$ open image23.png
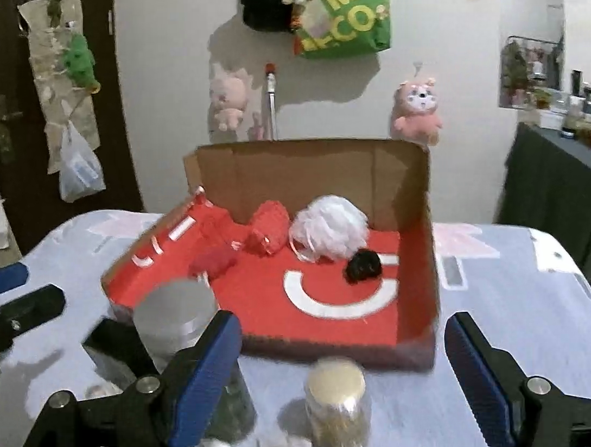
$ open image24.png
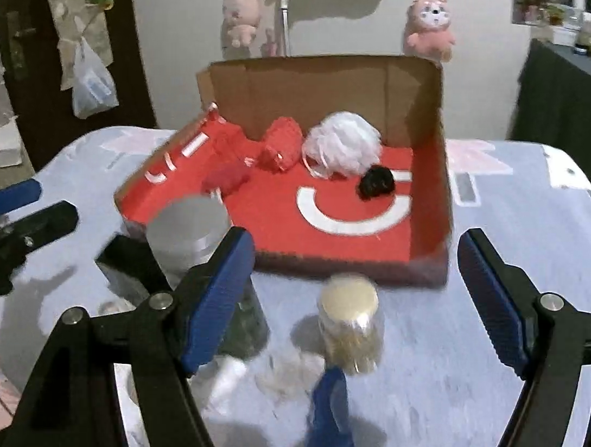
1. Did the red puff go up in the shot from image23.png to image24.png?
yes
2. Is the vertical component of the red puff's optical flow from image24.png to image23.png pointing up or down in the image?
down
